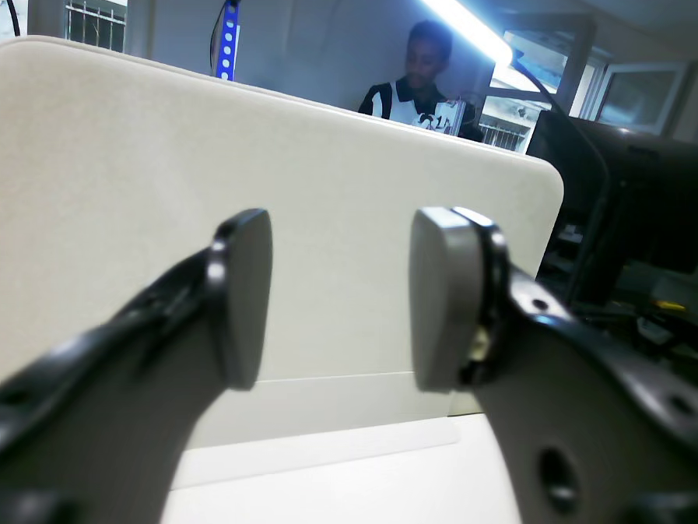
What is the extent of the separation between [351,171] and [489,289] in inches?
15.09

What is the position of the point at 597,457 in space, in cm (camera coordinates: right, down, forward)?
(3.7, 2.9, 6.2)

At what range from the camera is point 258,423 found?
539 millimetres

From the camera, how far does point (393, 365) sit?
0.581 m

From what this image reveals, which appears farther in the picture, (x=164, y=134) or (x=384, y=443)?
(x=384, y=443)

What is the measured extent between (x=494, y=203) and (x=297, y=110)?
0.282 meters

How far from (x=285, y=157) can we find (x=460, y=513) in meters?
0.465

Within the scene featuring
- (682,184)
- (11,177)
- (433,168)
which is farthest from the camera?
(682,184)

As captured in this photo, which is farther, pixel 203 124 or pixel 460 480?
pixel 460 480

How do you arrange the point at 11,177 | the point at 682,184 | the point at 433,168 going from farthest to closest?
the point at 682,184 > the point at 433,168 > the point at 11,177

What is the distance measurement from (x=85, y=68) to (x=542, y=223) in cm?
55.1

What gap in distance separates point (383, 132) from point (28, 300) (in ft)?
1.218

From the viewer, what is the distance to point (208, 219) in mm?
413

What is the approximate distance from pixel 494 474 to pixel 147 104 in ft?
2.000

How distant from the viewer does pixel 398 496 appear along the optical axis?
522 millimetres

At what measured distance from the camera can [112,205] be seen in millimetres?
377

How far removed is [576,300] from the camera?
0.999 meters

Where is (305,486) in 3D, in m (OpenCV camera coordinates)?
(-0.053, 0.273, 0.515)

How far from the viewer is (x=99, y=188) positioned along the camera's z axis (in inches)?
14.49

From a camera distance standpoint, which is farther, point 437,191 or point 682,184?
point 682,184

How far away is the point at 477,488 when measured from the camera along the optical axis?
553 mm

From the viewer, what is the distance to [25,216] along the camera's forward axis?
1.163ft

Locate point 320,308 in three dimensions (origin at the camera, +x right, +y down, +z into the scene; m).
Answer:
(-0.034, 0.055, 0.502)
